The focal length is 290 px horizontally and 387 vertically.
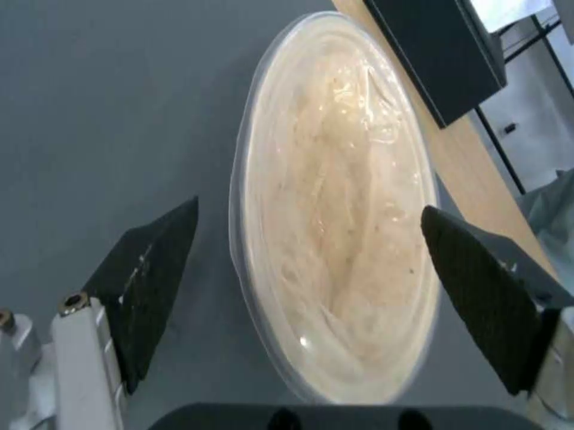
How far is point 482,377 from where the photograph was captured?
321 mm

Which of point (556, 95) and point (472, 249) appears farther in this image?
point (556, 95)

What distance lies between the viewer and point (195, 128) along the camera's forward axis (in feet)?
0.636

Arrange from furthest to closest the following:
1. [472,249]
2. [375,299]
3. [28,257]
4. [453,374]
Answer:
1. [453,374]
2. [375,299]
3. [28,257]
4. [472,249]

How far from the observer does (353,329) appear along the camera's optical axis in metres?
0.162

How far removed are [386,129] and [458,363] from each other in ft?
0.678

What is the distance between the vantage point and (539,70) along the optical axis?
2112 millimetres

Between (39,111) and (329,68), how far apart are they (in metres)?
0.171

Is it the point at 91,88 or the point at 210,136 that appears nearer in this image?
the point at 91,88

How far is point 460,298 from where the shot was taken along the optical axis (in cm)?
10.5

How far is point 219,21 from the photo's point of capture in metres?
0.231

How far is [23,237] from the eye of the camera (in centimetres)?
13.0

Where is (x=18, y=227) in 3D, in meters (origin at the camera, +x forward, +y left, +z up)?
(0.130, 0.121, -0.003)

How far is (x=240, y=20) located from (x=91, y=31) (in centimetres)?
11.5

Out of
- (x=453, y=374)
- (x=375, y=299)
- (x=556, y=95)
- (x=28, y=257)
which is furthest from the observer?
(x=556, y=95)

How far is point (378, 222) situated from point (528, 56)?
2687 mm

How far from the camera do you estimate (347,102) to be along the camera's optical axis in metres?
0.225

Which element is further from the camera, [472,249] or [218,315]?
[218,315]

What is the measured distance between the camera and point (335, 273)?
0.644 feet

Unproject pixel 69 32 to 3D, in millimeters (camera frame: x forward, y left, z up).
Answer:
(163, 122, 79)

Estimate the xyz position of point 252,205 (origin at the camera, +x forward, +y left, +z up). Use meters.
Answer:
(0.121, 0.014, 0.004)

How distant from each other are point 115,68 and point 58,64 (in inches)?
1.09

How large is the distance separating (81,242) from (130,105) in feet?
0.222
